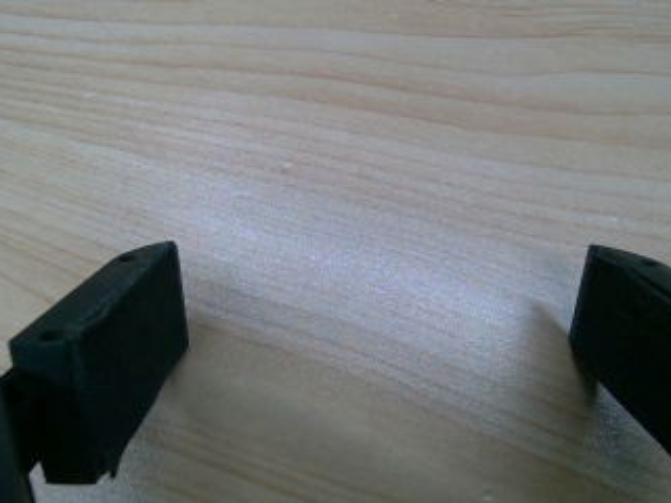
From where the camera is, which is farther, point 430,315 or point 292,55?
point 292,55

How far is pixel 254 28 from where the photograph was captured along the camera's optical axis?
0.146m

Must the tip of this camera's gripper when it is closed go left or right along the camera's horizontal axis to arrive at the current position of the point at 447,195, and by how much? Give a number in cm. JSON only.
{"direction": "right", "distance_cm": 1.9}

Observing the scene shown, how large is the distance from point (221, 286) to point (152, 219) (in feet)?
0.088

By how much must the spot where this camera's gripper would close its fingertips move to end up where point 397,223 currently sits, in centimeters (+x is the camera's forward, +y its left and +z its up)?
(0.2, -0.6, 1.4)

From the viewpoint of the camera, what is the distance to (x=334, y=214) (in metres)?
0.116

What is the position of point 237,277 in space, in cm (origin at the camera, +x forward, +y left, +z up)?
(10.9, 2.3, -0.6)

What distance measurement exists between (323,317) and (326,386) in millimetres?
15

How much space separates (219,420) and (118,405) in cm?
3.0

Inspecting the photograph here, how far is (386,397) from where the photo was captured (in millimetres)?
97

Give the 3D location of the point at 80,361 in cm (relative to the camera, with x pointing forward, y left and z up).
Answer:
(6.0, 3.4, -1.4)

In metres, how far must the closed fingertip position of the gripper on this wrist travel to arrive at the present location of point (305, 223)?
0.022

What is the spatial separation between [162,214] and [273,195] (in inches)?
1.12

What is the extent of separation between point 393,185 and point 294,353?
5.0 centimetres

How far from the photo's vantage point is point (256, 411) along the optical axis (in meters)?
0.095

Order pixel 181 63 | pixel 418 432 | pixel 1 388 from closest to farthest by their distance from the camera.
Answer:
pixel 1 388, pixel 418 432, pixel 181 63

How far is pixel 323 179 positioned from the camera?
0.395ft

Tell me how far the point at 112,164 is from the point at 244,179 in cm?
3.6

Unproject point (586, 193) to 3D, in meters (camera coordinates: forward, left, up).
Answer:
(0.119, -0.066, 0.015)

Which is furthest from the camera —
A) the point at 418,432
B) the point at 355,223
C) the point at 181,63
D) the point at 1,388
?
the point at 181,63

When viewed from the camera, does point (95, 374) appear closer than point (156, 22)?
Yes

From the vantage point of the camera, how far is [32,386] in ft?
0.195

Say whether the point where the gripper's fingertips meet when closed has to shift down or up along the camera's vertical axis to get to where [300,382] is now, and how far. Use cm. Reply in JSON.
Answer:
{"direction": "down", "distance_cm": 2.2}

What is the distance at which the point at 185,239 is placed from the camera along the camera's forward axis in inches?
4.44

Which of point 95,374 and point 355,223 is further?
point 355,223

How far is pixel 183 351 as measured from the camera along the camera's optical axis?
0.101 metres

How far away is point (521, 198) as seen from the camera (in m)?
0.118
